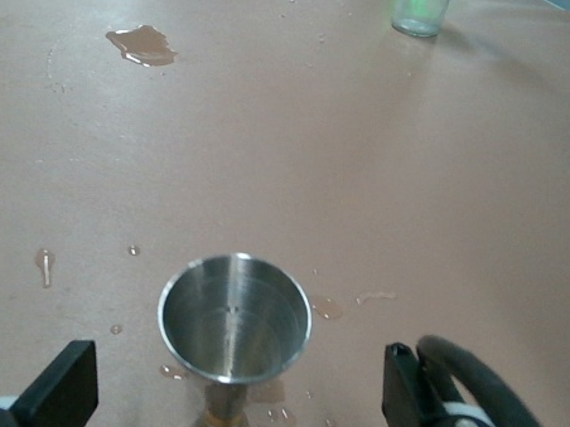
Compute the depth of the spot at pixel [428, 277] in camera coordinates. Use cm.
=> 34.4 cm
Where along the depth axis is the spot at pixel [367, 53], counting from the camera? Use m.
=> 0.626 m
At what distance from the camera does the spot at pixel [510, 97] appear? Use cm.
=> 58.4 cm
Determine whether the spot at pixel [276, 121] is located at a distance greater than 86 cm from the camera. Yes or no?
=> no
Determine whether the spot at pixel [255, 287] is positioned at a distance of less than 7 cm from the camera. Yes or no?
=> no
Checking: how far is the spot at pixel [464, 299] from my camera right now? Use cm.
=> 33.5 cm
